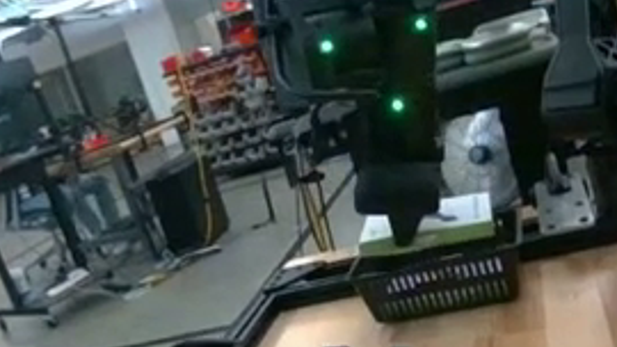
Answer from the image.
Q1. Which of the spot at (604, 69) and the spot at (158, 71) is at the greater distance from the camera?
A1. The spot at (158, 71)

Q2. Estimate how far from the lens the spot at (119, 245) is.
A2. 4.59 m

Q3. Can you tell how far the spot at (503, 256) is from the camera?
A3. 0.62 m

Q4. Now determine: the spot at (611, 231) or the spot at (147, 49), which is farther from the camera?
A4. The spot at (147, 49)

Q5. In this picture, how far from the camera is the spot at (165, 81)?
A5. 5.20 m

